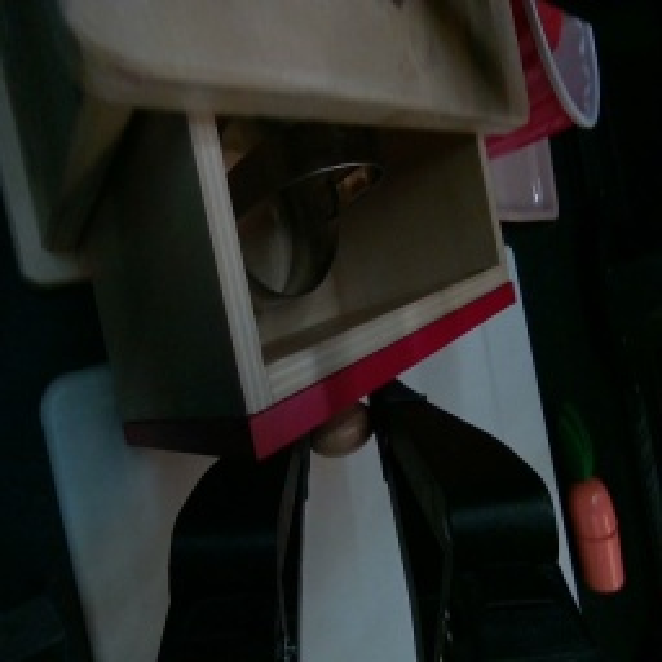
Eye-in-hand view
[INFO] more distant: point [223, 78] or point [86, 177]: Point [86, 177].
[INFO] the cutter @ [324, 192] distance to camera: 15.7cm.
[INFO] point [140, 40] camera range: 6.0cm.
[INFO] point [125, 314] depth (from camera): 11.8cm.
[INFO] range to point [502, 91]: 14.1cm.
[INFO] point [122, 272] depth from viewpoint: 11.3cm.
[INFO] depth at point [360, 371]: 10.0cm.
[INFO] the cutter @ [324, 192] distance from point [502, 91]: 6.9cm.
